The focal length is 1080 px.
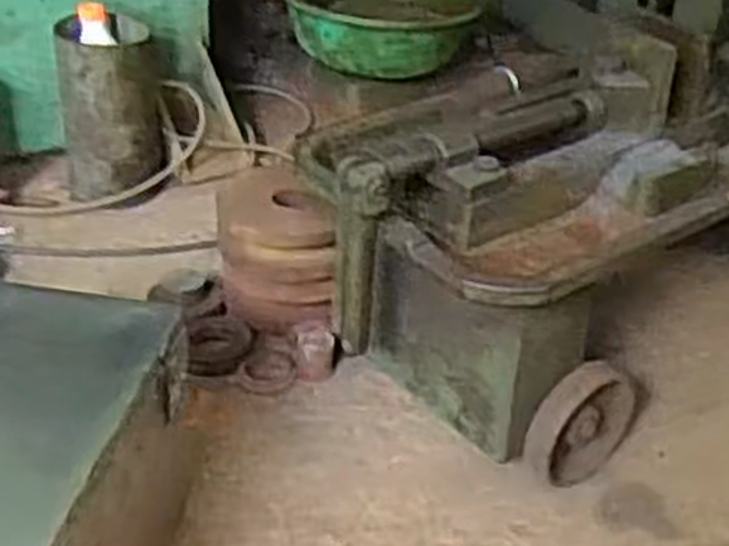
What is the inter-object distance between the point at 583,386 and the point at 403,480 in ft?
0.671

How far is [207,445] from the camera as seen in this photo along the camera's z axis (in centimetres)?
113.4

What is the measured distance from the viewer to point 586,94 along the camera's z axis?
109.8 cm

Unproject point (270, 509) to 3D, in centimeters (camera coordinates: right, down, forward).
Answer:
(-8.7, 22.6, 107.0)

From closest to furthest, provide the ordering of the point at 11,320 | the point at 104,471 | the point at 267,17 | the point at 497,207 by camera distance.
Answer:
1. the point at 104,471
2. the point at 11,320
3. the point at 497,207
4. the point at 267,17

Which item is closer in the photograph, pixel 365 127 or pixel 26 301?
pixel 26 301

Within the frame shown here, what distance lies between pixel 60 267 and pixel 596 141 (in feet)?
2.201

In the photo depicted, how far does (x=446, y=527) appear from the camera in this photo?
41.37 inches

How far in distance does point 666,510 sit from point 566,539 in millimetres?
117

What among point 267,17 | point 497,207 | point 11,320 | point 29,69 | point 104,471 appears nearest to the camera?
point 104,471

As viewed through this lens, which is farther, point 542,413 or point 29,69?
point 29,69

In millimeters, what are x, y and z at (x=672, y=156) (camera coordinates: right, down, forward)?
(313, -119, 1067)

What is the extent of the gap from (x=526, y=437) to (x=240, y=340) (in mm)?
382

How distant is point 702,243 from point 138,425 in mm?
932

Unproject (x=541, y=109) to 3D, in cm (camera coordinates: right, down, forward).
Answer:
(18.0, -16.7, 109.2)

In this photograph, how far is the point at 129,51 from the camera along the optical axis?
1436 millimetres

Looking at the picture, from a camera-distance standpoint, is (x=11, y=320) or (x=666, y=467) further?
(x=666, y=467)

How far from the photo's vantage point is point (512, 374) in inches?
39.56

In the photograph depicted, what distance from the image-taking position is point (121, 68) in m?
1.429

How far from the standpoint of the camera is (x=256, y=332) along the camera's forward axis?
1286 mm

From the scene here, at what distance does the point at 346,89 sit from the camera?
71.01 inches

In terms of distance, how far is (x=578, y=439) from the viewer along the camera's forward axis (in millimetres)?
1076

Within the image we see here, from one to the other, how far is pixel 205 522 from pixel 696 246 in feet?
2.699
